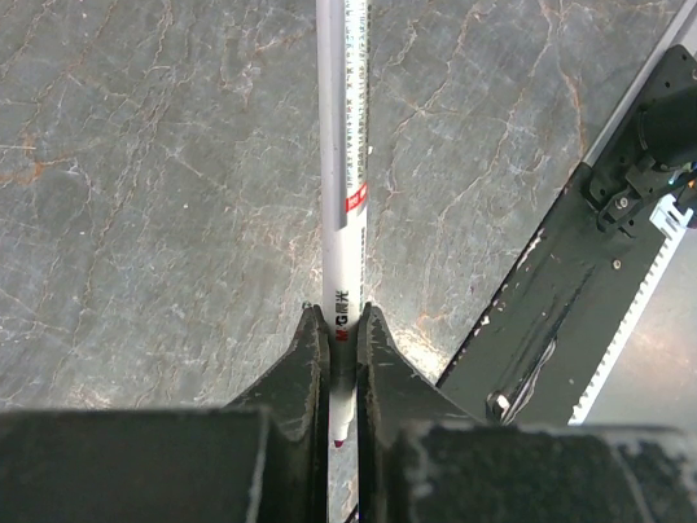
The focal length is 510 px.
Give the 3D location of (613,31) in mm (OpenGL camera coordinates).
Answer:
(249, 216, -467)

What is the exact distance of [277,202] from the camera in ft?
1.15

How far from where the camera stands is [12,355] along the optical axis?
0.29 meters

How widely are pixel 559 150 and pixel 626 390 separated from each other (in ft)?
0.71

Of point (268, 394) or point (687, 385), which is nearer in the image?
point (268, 394)

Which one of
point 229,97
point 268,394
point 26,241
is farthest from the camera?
point 229,97

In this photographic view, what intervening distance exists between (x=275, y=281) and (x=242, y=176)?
7.4 cm

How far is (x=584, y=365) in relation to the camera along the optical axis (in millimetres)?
422

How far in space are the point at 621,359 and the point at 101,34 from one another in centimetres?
47.1

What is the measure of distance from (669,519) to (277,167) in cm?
33.8

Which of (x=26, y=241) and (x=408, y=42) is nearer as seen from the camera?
(x=26, y=241)

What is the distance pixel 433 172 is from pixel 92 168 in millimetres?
237

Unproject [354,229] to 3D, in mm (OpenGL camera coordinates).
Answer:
(1, 7, -115)

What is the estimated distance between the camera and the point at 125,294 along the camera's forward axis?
1.030 ft

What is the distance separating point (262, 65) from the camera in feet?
1.16

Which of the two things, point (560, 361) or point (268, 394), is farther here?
point (560, 361)

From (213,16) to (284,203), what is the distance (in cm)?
13.7

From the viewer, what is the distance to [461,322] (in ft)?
1.28

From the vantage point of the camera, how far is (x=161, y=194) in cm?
32.5

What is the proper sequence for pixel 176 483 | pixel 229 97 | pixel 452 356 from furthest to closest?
pixel 452 356 > pixel 229 97 > pixel 176 483

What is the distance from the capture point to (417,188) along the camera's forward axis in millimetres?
386

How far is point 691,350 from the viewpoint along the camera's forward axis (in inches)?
18.29

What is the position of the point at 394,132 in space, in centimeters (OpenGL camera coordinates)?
(3.5, 9.8, -38.3)
